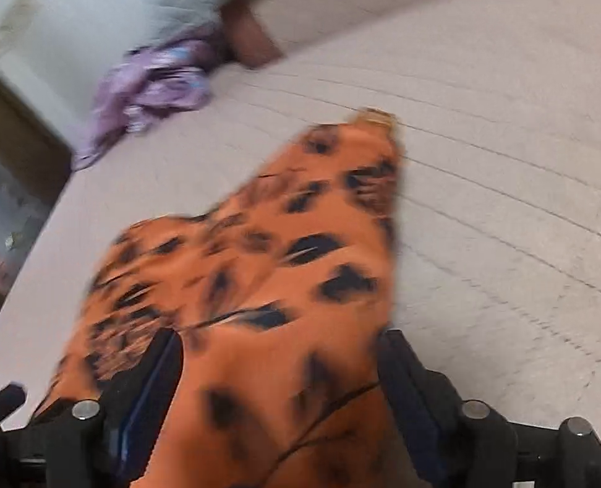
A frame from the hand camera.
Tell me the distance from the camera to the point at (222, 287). Roughly 8 inches from the viewpoint.
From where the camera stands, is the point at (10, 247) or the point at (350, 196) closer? the point at (350, 196)
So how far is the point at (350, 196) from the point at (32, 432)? It comes to 7 inches.
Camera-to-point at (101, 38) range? 36 inches from the camera.
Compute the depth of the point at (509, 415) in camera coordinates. I'd say 6 inches.
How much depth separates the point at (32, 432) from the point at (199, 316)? Estimated 5 inches.
